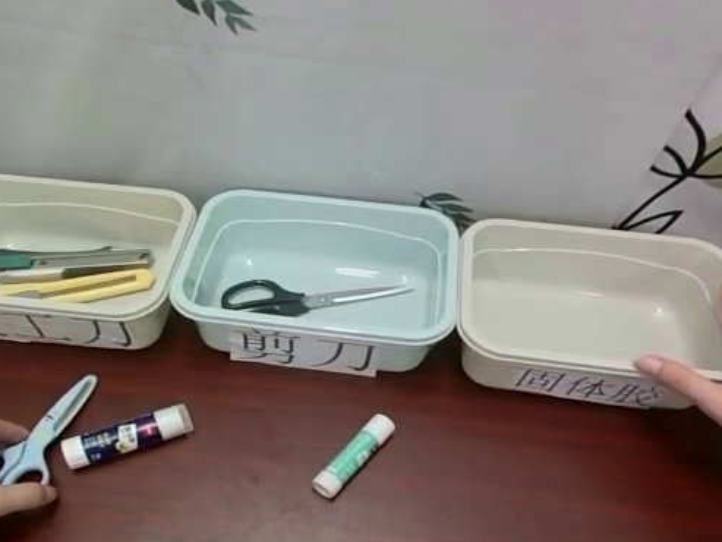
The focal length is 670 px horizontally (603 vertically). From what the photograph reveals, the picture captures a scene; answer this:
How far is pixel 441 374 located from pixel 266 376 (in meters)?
0.150

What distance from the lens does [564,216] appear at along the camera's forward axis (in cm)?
63.7

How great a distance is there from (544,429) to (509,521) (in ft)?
0.306

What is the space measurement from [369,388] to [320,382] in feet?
0.135

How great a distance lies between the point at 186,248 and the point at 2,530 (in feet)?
0.882

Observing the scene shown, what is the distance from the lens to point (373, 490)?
1.631 ft

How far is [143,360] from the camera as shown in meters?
0.561

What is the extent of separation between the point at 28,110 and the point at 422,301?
38.6 cm

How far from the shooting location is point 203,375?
0.555 metres

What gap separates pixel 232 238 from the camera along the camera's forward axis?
63.3 cm

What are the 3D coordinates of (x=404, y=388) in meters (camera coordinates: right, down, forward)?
(0.037, 0.110, 0.565)

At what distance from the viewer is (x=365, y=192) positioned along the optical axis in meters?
0.623

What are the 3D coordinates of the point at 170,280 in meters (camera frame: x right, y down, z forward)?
(-0.150, 0.008, 0.525)

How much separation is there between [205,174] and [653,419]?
45.1cm

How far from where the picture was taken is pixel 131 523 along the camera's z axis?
461mm

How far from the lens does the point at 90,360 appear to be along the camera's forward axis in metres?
0.556

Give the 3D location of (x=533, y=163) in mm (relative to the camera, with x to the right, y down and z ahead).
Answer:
(144, -98, 592)

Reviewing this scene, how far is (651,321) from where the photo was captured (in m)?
0.627
